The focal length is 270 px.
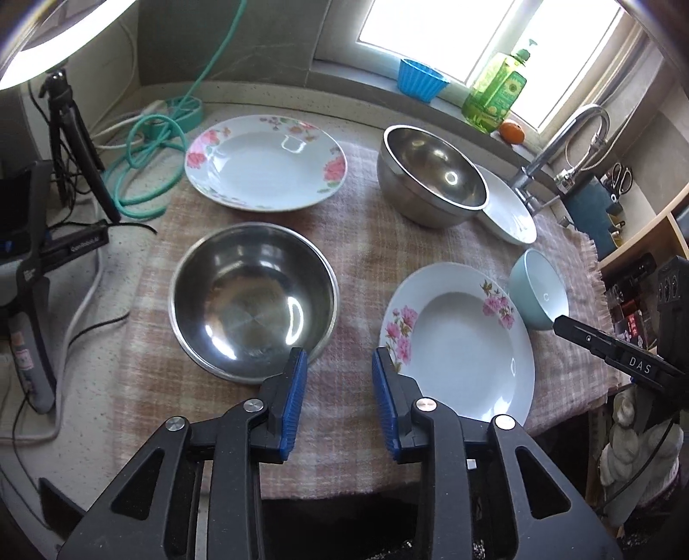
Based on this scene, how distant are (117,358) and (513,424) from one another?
28.4cm

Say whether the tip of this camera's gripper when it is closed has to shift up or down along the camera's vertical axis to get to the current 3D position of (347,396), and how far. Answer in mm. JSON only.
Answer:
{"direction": "down", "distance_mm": 54}

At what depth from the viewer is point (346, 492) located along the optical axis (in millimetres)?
163

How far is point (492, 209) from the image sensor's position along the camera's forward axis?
39.5 cm

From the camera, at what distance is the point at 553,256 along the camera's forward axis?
0.416 m

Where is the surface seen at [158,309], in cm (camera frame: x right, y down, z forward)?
(-15.1, 1.9, 18.2)

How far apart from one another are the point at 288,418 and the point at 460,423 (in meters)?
0.054

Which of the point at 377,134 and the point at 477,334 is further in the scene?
the point at 377,134

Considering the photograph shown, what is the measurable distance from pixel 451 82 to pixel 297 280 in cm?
62.8

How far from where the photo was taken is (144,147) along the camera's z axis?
284mm

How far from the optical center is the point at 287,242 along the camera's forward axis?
187mm

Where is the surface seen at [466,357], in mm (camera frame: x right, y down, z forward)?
(127, 72, 238)

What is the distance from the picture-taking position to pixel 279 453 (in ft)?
0.213

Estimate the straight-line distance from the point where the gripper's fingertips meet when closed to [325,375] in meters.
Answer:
0.081

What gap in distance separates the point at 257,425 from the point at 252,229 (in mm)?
142

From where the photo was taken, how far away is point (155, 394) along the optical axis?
6.04 inches

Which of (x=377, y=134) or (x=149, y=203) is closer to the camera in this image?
(x=149, y=203)

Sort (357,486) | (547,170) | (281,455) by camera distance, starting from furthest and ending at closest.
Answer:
(547,170) → (357,486) → (281,455)

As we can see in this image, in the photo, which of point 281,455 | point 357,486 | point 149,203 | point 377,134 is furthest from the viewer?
point 377,134

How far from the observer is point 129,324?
0.166 metres

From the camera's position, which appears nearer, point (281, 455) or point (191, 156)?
point (281, 455)

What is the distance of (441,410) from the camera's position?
74 millimetres

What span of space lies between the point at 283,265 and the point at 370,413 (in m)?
0.138

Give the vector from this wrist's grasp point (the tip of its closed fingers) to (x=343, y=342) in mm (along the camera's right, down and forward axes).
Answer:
(3, 12, 88)

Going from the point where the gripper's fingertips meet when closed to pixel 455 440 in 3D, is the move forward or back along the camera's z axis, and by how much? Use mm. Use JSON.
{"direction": "back", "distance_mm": 71}

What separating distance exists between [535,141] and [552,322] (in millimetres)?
739

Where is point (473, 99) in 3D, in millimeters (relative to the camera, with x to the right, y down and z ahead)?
(301, -424, 432)
